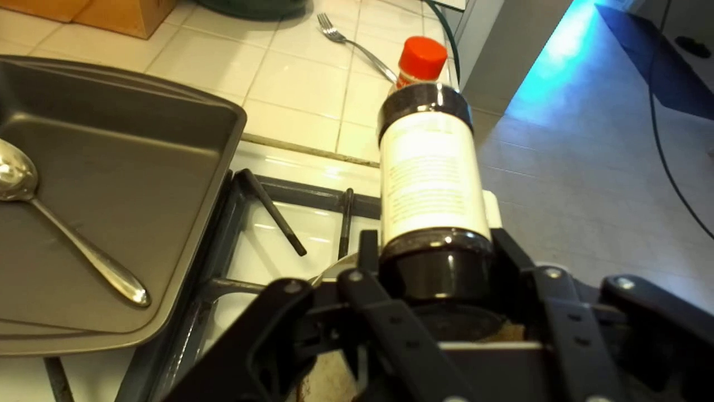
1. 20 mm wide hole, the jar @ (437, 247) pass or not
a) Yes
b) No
b) No
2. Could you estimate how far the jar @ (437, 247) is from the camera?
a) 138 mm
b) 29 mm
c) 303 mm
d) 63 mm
a) 138 mm
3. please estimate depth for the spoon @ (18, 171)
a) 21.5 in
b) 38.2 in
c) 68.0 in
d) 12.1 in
d) 12.1 in
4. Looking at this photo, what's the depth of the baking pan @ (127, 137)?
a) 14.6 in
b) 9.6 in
a) 14.6 in
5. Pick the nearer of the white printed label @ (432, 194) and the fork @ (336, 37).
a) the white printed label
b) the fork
a) the white printed label
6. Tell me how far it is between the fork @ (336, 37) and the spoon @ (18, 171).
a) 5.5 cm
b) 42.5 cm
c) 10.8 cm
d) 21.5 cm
b) 42.5 cm
